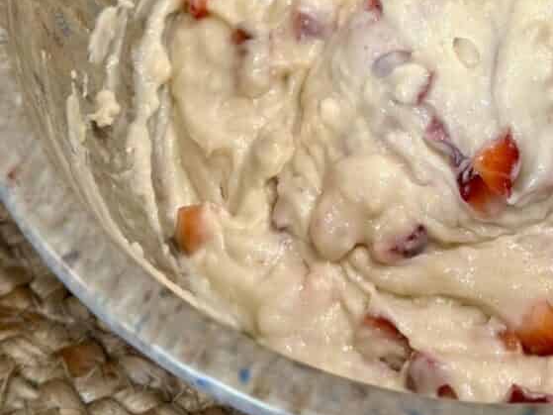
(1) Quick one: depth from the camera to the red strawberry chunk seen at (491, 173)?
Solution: The red strawberry chunk seen at (491, 173) sits about 51 centimetres away.
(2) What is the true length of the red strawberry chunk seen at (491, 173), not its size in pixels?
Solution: Roughly 2 centimetres at its longest.
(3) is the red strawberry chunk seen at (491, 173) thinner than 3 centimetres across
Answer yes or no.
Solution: yes
